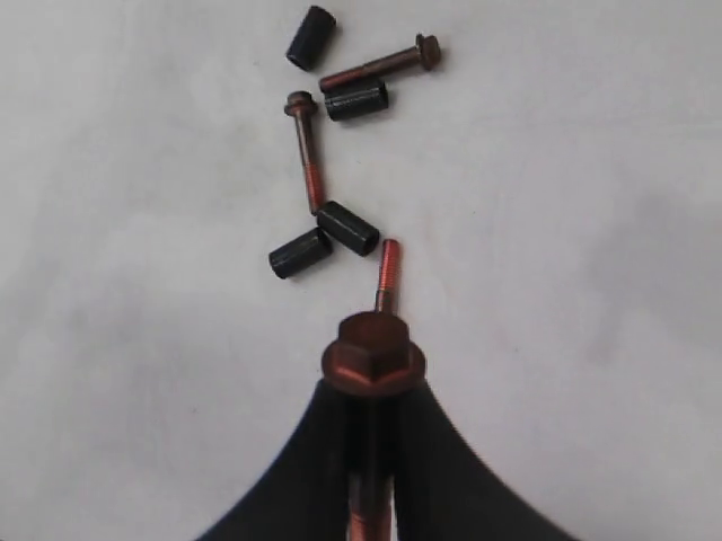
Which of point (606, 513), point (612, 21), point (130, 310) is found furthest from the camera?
point (130, 310)

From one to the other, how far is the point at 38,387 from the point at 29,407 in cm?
1.5

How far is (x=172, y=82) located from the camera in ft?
1.261

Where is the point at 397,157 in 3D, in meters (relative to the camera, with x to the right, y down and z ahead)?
(0.017, -0.051, 0.319)

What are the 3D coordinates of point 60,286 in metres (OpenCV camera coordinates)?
(-0.214, 0.028, 0.389)

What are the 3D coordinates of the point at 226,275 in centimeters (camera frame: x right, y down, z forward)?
(-8.8, 1.8, 34.6)

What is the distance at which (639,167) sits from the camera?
0.900ft

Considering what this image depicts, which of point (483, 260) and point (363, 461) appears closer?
point (363, 461)

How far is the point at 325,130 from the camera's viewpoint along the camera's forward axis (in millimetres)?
338

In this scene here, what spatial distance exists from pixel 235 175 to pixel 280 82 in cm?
6.5

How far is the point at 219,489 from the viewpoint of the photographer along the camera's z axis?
322 mm

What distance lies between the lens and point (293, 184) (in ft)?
1.115

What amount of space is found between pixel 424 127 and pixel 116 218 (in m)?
0.220

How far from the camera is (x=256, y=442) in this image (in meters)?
0.320

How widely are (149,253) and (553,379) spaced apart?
0.260 metres

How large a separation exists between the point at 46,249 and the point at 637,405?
38.7 cm

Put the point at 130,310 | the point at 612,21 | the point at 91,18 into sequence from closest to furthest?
the point at 612,21 → the point at 130,310 → the point at 91,18

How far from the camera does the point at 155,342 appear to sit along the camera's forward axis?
355 millimetres

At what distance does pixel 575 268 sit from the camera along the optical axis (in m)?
0.277

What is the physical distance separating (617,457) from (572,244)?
10.1cm

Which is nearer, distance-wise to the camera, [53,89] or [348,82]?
[348,82]

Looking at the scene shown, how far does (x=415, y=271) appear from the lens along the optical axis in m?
0.305
